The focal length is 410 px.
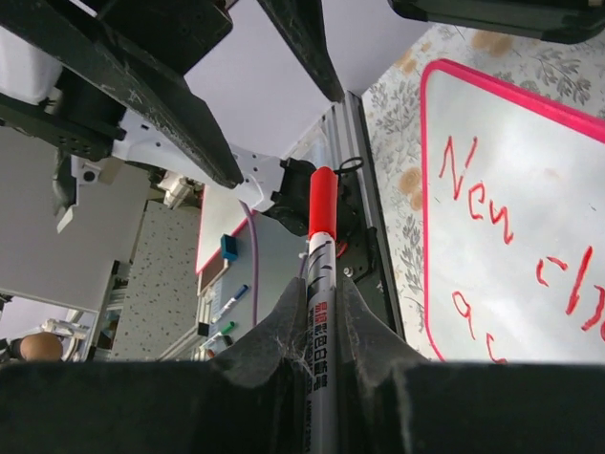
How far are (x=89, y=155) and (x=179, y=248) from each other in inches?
85.87

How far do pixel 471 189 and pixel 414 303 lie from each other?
0.259 meters

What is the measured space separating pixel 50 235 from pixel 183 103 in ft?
8.132

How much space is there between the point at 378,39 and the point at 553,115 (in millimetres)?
620

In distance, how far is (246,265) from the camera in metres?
0.890

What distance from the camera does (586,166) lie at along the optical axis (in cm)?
15.7

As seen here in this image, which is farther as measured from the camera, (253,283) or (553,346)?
(253,283)

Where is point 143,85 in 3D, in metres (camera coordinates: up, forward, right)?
(0.058, 0.174, -0.065)

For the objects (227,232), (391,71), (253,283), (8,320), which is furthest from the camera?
(8,320)

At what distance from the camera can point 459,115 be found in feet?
0.777

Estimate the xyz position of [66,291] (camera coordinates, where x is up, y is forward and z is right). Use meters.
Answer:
(-0.340, 2.241, -1.247)

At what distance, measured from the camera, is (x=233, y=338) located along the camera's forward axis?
2.666 ft

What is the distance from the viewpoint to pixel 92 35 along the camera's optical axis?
16.9 cm

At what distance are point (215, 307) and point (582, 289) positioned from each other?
0.843 meters

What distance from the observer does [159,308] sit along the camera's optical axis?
232.1 centimetres

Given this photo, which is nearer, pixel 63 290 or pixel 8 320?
pixel 63 290

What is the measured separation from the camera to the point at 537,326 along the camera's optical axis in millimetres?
221

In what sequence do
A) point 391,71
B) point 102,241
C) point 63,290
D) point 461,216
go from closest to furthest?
point 461,216 < point 391,71 < point 63,290 < point 102,241

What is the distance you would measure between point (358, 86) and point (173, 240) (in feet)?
6.732

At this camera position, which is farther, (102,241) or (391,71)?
(102,241)

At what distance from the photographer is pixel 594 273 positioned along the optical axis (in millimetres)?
169

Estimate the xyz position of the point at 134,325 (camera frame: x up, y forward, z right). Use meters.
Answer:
(-0.520, 2.214, -0.882)

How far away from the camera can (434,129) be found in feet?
0.892
